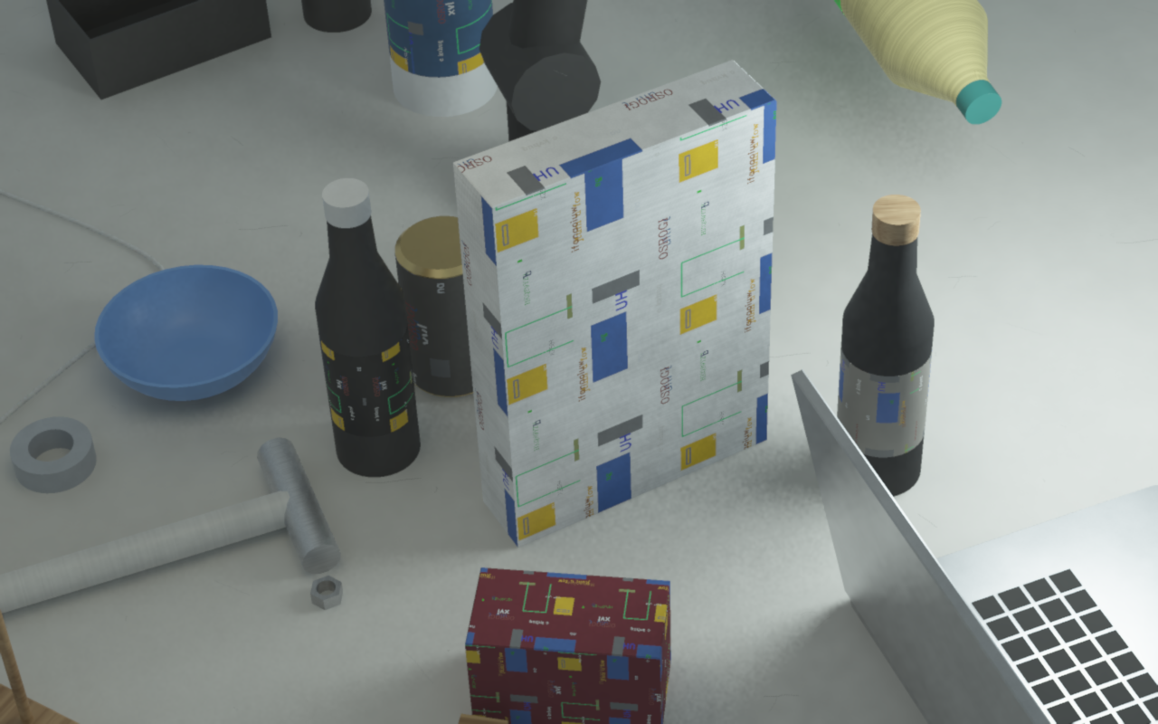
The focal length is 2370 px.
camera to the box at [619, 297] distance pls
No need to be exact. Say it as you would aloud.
One hundred fifty centimetres
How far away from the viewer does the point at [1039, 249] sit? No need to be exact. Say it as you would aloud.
One hundred eighty-one centimetres
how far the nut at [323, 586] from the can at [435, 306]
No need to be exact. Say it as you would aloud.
Twenty-one centimetres
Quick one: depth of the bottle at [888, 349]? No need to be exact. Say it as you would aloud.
One hundred fifty-three centimetres
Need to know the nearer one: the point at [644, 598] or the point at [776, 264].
The point at [644, 598]
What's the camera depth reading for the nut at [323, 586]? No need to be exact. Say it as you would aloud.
One hundred fifty-eight centimetres
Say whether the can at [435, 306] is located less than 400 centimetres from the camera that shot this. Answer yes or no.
Yes
